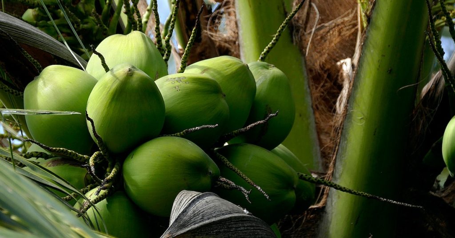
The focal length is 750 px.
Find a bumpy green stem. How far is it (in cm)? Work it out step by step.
Location: (352, 190)
Edges: (297, 173), (422, 208)
Size in the image = √((422 − 297)² + (208 − 173)²) = 130 px
Actual size ≈ 33.3 cm
Distance = focal length × actual size / size in the image = 750 × 33.3 / 130 = 192.1 cm
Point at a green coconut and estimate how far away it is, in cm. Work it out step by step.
Location: (167, 172)
Edges: (125, 184), (211, 160)
Size in the image = √((211 − 125)² + (184 − 160)²) = 89 px
Actual size ≈ 20.4 cm
Distance = focal length × actual size / size in the image = 750 × 20.4 / 89 = 171.9 cm
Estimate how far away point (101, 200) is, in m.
1.675
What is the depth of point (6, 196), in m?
1.082
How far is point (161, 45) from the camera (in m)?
2.063
